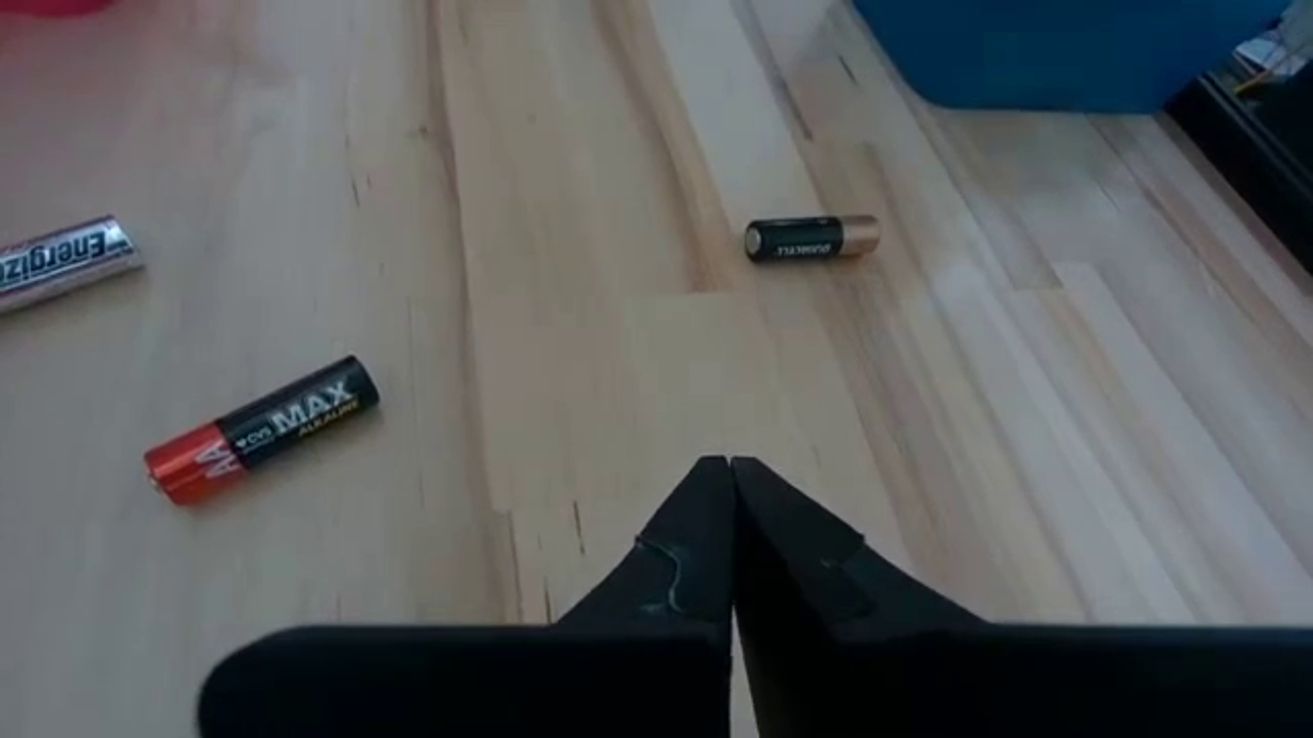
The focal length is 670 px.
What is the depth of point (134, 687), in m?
0.133
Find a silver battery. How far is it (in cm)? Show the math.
Location: (78, 255)
Edge pixels: (55, 233), (71, 288)
Apparent size = √((71 − 55)² + (288 − 233)²) = 57 px
Actual size ≈ 1.4 cm
Depth = focal length × actual size / apparent size = 670 × 1.4 / 57 = 16.5 cm
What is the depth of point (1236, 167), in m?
0.341
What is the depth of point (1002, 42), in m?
0.293
